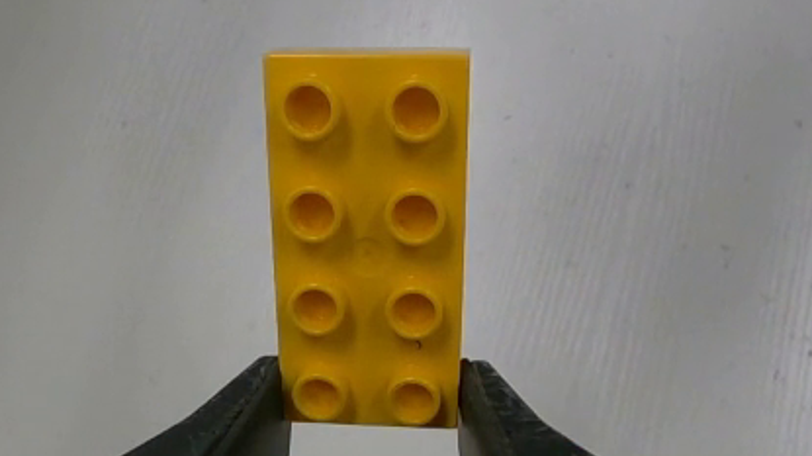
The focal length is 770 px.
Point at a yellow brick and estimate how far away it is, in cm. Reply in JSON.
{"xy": [366, 126], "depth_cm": 12.0}
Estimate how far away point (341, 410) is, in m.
0.13
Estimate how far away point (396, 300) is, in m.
0.13
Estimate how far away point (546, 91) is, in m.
0.36
